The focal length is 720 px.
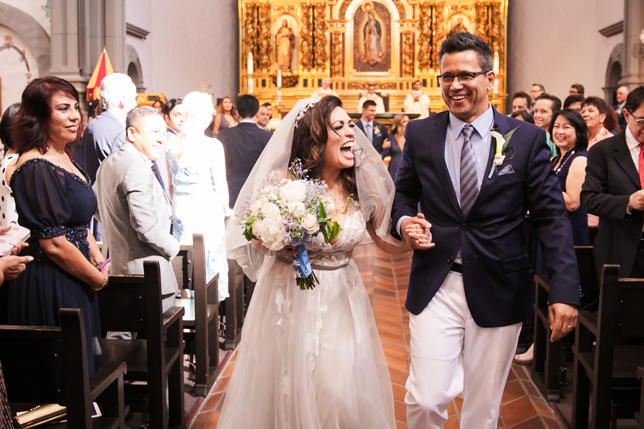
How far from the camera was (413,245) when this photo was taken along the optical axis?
2647 mm

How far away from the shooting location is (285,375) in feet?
9.66

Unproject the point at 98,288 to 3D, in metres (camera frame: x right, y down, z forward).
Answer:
(-0.97, 0.32, 3.18)

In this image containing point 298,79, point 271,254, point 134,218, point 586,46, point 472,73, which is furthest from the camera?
point 298,79

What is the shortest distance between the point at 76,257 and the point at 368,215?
1228 millimetres

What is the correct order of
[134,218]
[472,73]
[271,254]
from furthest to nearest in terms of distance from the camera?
[134,218], [271,254], [472,73]

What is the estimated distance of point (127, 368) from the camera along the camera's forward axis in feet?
11.5

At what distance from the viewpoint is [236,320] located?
548cm

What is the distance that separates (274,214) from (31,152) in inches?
42.1

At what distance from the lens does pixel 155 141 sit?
4.26 m

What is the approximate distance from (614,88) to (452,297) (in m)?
9.19

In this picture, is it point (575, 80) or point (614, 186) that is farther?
point (575, 80)

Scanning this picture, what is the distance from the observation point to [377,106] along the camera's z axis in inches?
545

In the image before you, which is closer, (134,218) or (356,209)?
(356,209)

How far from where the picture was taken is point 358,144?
3.11m

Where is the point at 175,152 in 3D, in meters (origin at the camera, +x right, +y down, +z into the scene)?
(-1.04, -0.44, 5.18)

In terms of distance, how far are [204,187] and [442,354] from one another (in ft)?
9.85

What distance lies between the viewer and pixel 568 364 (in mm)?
4804

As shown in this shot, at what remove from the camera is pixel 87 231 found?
3208 millimetres

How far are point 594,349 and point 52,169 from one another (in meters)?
2.68

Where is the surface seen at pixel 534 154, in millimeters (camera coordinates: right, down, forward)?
(812, -230, 2684)

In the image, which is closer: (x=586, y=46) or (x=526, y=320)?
(x=526, y=320)

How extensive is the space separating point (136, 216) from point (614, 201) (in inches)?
103
